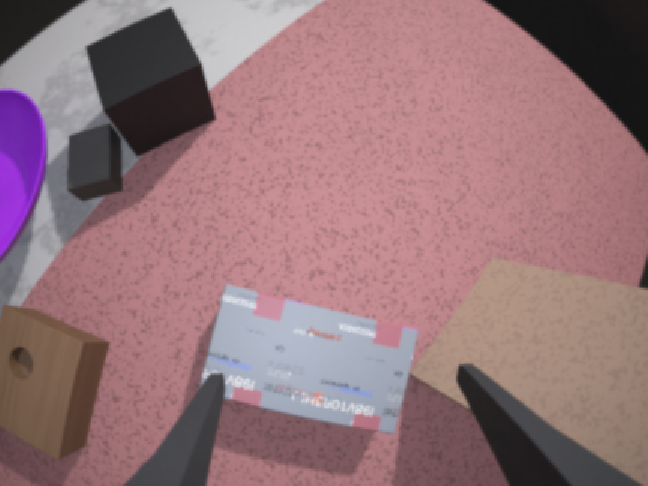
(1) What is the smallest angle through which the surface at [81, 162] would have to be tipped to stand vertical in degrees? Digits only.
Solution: 90
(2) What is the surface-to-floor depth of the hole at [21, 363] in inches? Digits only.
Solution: 0.4
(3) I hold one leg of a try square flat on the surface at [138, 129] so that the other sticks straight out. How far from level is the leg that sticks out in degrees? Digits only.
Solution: 0
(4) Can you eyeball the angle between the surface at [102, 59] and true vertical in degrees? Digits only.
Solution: 90
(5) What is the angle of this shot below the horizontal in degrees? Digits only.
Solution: 75
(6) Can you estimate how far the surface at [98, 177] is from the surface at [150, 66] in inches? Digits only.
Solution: 2.9
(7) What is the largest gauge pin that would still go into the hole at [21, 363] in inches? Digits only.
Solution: 0.8
